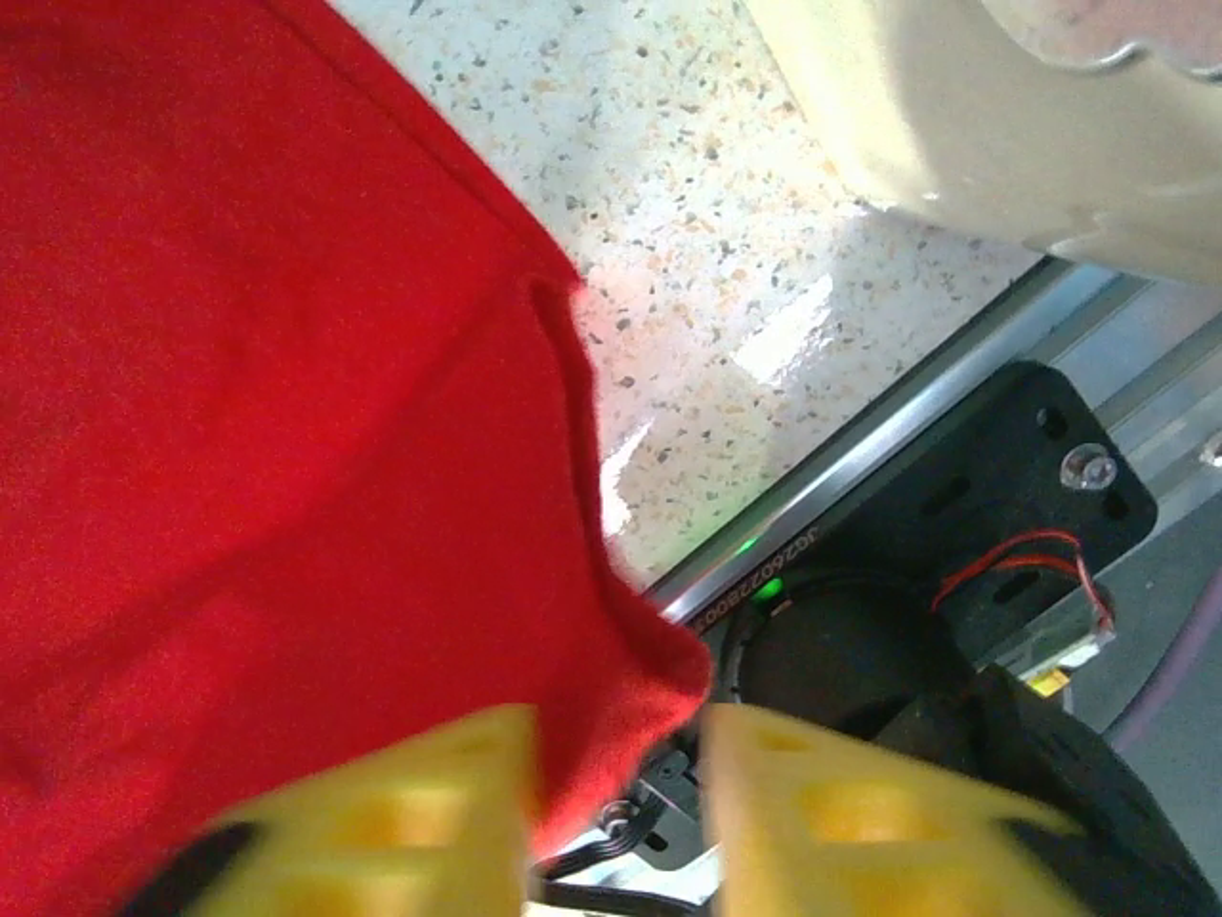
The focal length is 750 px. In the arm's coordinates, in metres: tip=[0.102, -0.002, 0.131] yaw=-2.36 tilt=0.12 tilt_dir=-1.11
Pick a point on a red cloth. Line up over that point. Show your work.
Red cloth: pixel (298, 457)
Spot straight below the gripper: (604, 447)
Gap right in the image ~ -0.081 m
Gap up in the image ~ 0.001 m
Image right, in the arm's axes = (cos(yaw), sin(yaw)) = (cos(-2.36), sin(-2.36)) = (-0.710, -0.704)
Image up, in the arm's axes = (-sin(yaw), cos(yaw)) = (0.704, -0.710)
Move = gap right * image right + gap up * image up = -0.081 * (-0.710, -0.704) + 0.001 * (0.704, -0.710) = (0.058, 0.056) m
Target = tip + move = (0.102, -0.002) + (0.058, 0.056) = (0.160, 0.054) m
Length of the move = sqrt(0.058**2 + 0.056**2) = 0.081 m
Lined up already (within 0.02 m)? 0.081 >= 0.02, so no
